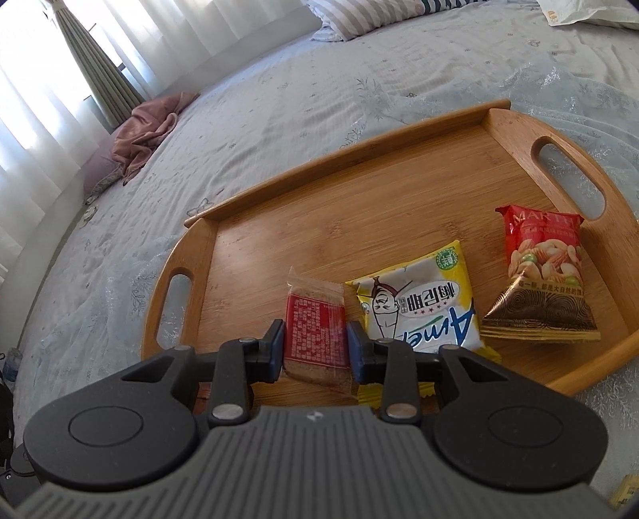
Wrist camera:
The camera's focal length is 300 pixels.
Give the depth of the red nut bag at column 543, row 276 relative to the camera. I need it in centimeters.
Roughly 11 cm.
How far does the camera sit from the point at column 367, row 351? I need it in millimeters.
Roughly 99 mm.
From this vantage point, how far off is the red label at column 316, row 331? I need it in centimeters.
Roughly 14 cm.
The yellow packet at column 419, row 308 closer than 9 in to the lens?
Yes.
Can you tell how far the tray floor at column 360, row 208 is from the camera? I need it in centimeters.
Roughly 24 cm.
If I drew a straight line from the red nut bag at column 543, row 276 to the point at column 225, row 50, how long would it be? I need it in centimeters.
Roughly 158 cm.
